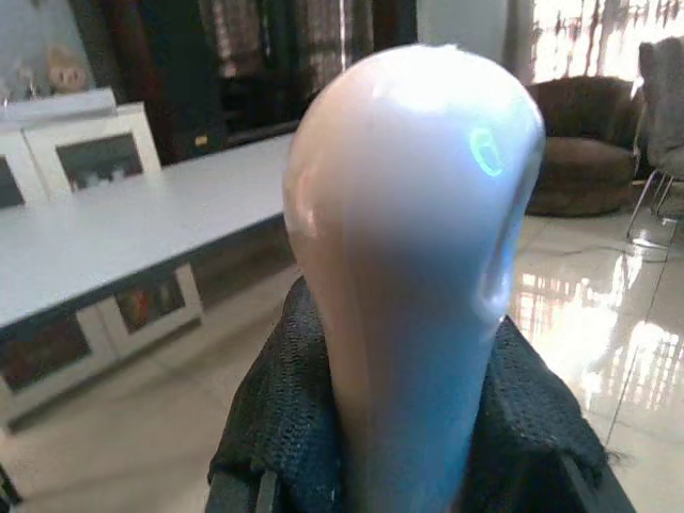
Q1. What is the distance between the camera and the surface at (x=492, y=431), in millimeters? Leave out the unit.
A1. 61

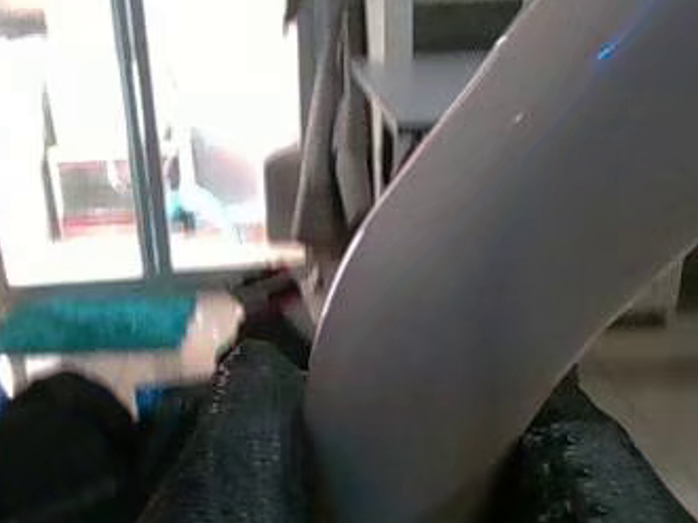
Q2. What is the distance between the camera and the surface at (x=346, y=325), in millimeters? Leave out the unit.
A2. 74

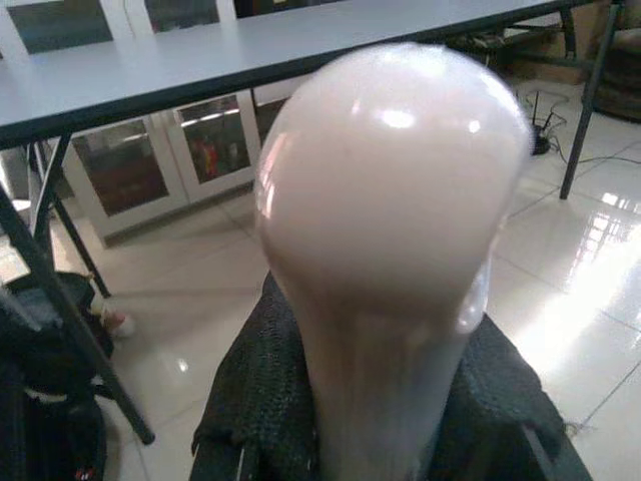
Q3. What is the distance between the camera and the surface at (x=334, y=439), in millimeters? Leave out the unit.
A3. 60

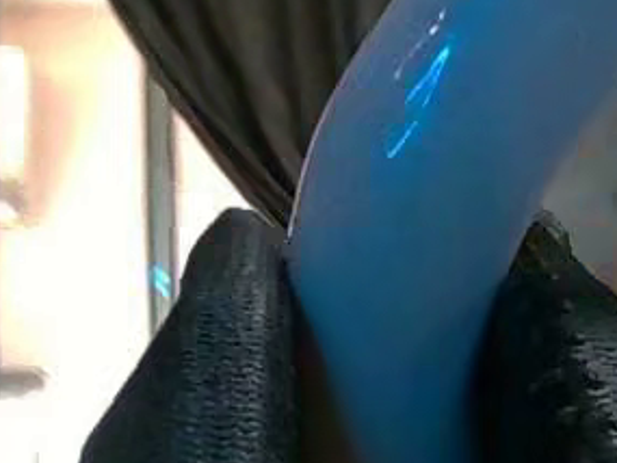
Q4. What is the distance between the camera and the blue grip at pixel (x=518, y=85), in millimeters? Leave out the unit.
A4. 73

